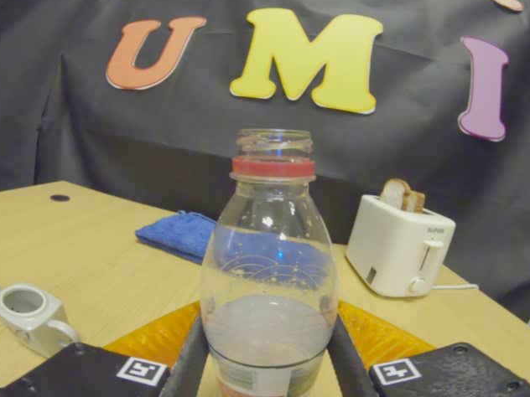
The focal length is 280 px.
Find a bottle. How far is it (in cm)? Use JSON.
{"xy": [267, 262], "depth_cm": 9.9}
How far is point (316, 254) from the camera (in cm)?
10.5
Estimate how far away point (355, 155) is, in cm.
62.6
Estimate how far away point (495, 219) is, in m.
0.545
